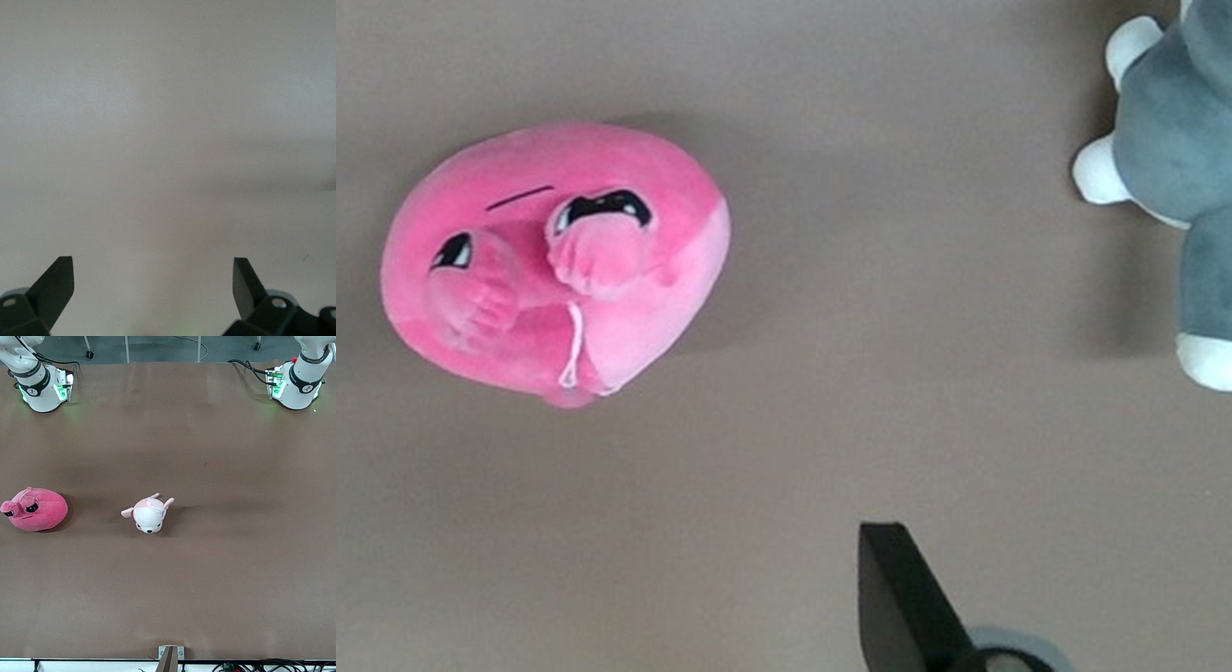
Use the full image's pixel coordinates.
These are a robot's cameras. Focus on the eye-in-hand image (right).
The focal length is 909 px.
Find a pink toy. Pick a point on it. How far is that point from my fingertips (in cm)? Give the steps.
Where the fingertips would meet: pixel (592, 541), depth ≈ 16.4 cm
Pink toy: pixel (554, 260), depth ≈ 38.4 cm
Forward = object depth − fingertip depth = 38.4 − 16.4 = 22.0 cm
Right of the fingertips ≈ -3.1 cm
Down from the fingertips ≈ -3.9 cm
Total distance = √(forward² + right² + down²) = √(22.0² + (-3.1)² + (-3.9)²) = 22.6 cm
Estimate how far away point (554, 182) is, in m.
0.431
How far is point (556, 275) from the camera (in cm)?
41.8
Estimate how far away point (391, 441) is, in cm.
60.7
